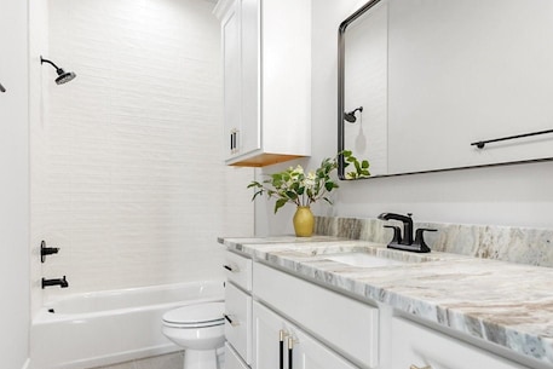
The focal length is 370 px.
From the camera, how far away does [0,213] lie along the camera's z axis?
1.70 metres

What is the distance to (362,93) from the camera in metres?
1.75

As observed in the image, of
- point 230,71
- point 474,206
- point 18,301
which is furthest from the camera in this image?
point 230,71

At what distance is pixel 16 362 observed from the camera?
1920mm

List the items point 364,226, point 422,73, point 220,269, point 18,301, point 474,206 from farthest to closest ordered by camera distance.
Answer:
point 220,269, point 18,301, point 364,226, point 422,73, point 474,206

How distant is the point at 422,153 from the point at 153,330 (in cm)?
217

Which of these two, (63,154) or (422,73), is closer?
(422,73)

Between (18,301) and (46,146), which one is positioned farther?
(46,146)

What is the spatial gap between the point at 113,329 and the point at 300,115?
1863 millimetres

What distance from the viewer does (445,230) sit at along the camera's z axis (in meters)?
1.27

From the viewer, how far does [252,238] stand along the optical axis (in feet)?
5.86

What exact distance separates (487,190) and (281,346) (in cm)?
82

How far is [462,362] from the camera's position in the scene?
1.78ft

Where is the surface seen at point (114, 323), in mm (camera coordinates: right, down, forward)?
(-1085, 937, 2449)

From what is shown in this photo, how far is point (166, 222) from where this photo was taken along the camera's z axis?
3156 mm

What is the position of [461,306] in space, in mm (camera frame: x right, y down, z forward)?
(289, 191, 558)

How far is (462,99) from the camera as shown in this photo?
49.4 inches

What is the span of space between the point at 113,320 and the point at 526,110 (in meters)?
2.54

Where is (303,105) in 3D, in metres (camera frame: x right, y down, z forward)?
(0.15, -0.45, 2.15)

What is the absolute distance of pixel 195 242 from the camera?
3.25 m

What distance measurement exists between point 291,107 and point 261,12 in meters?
0.51

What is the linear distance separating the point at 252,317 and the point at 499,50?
123 centimetres
